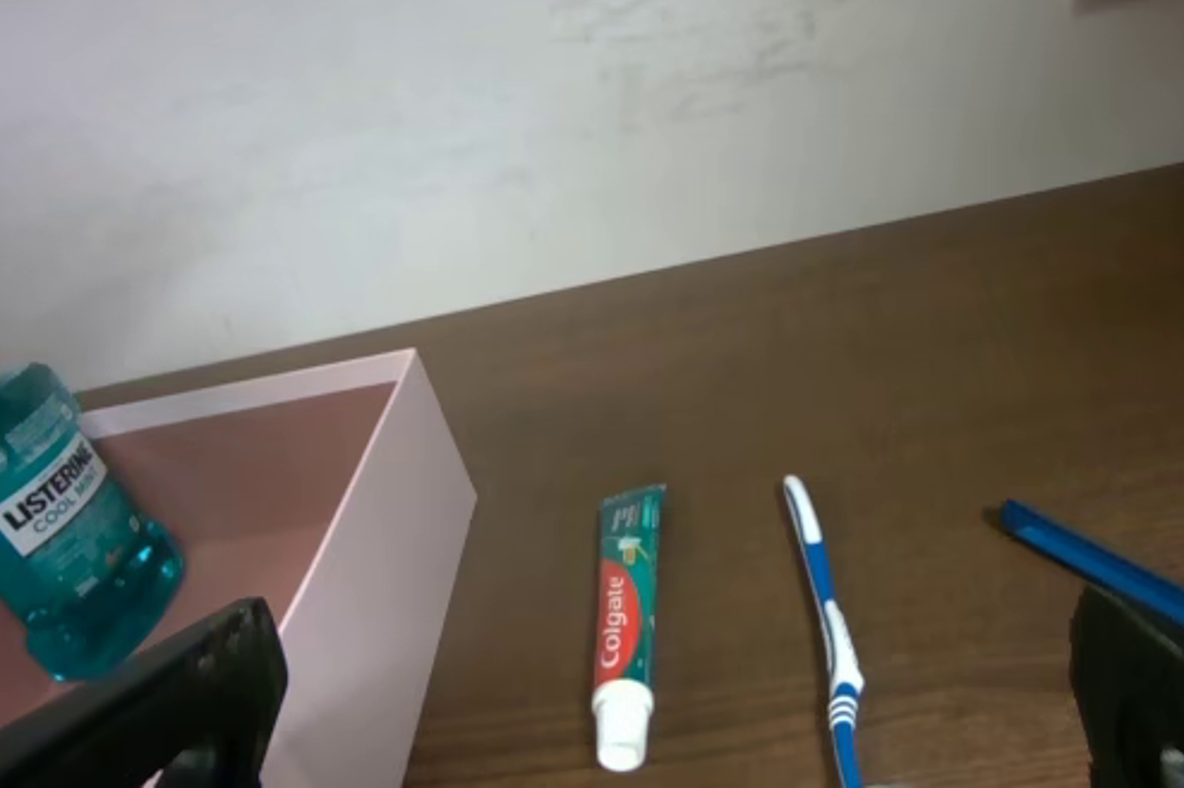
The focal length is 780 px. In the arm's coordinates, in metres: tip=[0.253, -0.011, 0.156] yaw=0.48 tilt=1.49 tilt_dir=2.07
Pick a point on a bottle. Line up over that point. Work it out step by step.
Bottle: pixel (3, 477)
Going straight down, the gripper lands: below the picture
Error right in the picture ≈ -0.282 m
Error up in the picture ≈ 0.178 m
Picture right, in the arm's axes = (cos(yaw), sin(yaw)) = (cos(0.48), sin(0.48)) = (0.887, 0.462)
Picture up, in the arm's axes = (-sin(yaw), cos(yaw)) = (-0.462, 0.887)
Move = error right · picture right + error up · picture up = -0.282 · (0.887, 0.462) + 0.178 · (-0.462, 0.887) = (-0.332, 0.028) m
Goal = tip + move = (0.253, -0.011) + (-0.332, 0.028) = (-0.079, 0.017) m
Distance to move = √((-0.332)² + 0.028²) = 0.333 m
Already lined up (within 0.02 m)? 0.333 ≥ 0.02, so no
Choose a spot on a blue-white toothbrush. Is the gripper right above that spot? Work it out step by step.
Blue-white toothbrush: pixel (844, 676)
Going straight down, the gripper lands: below the picture
Error right in the picture ≈ 0.034 m
Error up in the picture ≈ 0.109 m
Picture right, in the arm's axes = (cos(yaw), sin(yaw)) = (cos(0.48), sin(0.48)) = (0.887, 0.462)
Picture up, in the arm's axes = (-sin(yaw), cos(yaw)) = (-0.462, 0.887)
Move = error right · picture right + error up · picture up = 0.034 · (0.887, 0.462) + 0.109 · (-0.462, 0.887) = (-0.020, 0.112) m
Goal = tip + move = (0.253, -0.011) + (-0.020, 0.112) = (0.233, 0.101) m
Distance to move = √((-0.020)² + 0.112²) = 0.114 m
Lined up (within 0.02 m)? 0.114 ≥ 0.02, so no
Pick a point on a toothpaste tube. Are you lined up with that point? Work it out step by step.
Toothpaste tube: pixel (631, 511)
Going straight down, the gripper lands: below the picture
Error right in the picture ≈ -0.044 m
Error up in the picture ≈ 0.212 m
Picture right, in the arm's axes = (cos(yaw), sin(yaw)) = (cos(0.48), sin(0.48)) = (0.887, 0.462)
Picture up, in the arm's axes = (-sin(yaw), cos(yaw)) = (-0.462, 0.887)
Move = error right · picture right + error up · picture up = -0.044 · (0.887, 0.462) + 0.212 · (-0.462, 0.887) = (-0.137, 0.168) m
Goal = tip + move = (0.253, -0.011) + (-0.137, 0.168) = (0.116, 0.157) m
Distance to move = √((-0.137)² + 0.168²) = 0.217 m
Lined up (within 0.02 m)? 0.217 ≥ 0.02, so no
